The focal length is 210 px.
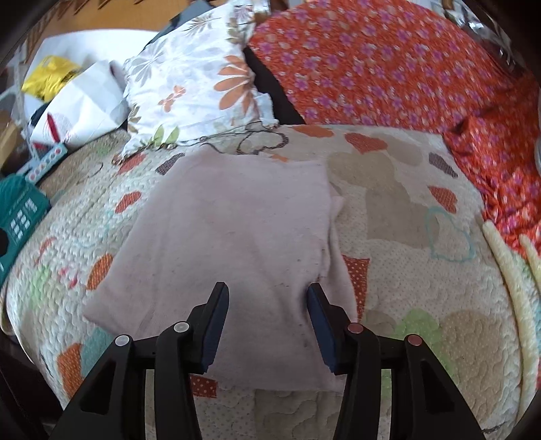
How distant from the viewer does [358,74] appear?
34.7 cm

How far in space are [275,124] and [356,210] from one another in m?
0.299

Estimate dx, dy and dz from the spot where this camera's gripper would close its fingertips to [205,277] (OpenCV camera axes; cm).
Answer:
(-4.4, -0.6, 0.9)

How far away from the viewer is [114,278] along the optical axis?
142 mm

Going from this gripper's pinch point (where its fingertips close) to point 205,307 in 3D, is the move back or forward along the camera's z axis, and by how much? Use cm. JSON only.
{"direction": "back", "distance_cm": 3.7}

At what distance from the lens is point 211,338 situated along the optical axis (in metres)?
0.079

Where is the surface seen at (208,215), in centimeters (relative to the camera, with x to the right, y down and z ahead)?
(-5.1, -1.5, 17.5)

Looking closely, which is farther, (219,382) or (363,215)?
(363,215)

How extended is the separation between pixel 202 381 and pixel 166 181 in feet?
0.688

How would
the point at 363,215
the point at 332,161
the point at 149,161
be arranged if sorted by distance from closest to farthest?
the point at 363,215 → the point at 332,161 → the point at 149,161

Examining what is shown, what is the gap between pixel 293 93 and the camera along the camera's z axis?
43.0cm

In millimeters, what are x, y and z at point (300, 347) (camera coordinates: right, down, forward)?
(20, 66, 107)

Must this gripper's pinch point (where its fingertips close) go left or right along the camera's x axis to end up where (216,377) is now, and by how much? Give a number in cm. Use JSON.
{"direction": "left", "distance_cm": 3.3}

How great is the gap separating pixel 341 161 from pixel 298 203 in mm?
171

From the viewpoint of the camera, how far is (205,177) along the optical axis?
0.726 feet

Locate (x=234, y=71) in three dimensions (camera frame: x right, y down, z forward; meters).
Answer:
(-0.072, -0.357, 0.355)

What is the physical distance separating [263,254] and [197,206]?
8.2cm

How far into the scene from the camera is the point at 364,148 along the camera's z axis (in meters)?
0.328

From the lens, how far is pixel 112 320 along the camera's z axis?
4.64 inches

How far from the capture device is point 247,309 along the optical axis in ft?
0.399

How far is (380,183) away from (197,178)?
0.247 m

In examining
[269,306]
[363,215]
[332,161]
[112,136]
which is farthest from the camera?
[112,136]

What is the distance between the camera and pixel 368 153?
0.314m

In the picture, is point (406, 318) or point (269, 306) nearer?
point (269, 306)

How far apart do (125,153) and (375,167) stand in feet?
1.970

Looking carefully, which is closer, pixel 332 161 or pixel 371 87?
pixel 332 161

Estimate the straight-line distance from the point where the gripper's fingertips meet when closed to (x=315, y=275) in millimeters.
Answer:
32
